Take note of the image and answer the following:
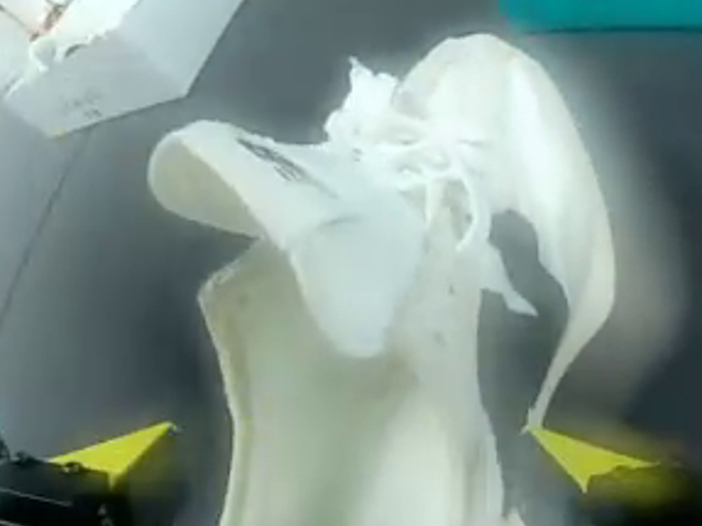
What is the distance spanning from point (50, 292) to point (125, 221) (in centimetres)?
13.1

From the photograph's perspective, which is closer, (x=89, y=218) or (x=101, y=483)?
(x=101, y=483)

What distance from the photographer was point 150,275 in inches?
14.75

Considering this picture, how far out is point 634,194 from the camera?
20.9cm

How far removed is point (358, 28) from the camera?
0.37 m

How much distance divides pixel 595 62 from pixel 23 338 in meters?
0.56

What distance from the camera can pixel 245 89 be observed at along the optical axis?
0.42 metres

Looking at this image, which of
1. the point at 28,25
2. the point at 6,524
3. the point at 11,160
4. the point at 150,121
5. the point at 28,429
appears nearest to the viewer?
the point at 6,524

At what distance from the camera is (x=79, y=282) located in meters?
0.43

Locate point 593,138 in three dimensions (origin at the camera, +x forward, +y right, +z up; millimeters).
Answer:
(232, 121, 62)

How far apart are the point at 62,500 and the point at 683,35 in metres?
0.32

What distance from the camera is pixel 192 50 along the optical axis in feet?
1.55

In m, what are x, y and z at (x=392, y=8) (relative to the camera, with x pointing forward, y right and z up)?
(0.362, 0.032, 0.195)

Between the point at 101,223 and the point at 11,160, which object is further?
the point at 11,160

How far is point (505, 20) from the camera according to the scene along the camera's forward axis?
0.974ft

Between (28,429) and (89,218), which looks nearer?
(28,429)

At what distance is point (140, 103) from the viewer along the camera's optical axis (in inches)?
20.14

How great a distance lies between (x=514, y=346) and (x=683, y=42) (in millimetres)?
193

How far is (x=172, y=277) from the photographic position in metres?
0.36

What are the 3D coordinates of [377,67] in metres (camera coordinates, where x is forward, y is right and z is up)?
(0.339, 0.018, 0.135)

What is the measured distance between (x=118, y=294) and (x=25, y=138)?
635 mm

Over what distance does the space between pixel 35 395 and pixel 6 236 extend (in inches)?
13.52

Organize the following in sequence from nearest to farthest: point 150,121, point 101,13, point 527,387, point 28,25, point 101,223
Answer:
point 527,387, point 101,223, point 150,121, point 101,13, point 28,25
